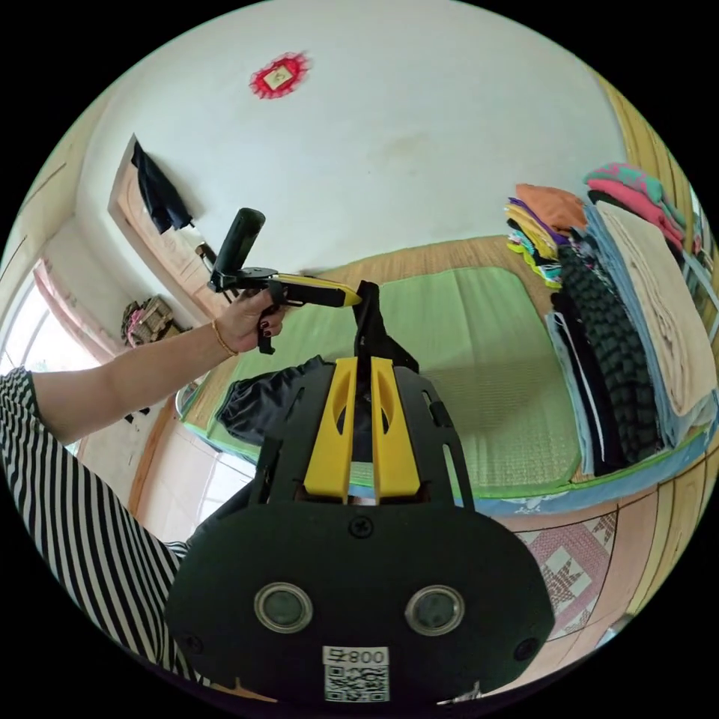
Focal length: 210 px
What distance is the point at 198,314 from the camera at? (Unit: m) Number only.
1.849
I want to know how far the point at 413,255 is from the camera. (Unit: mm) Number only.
892
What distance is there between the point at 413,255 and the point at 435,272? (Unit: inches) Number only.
8.3
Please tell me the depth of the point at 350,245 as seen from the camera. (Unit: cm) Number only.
99.2
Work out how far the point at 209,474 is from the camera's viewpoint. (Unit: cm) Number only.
133.5
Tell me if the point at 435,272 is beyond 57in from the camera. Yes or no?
No.
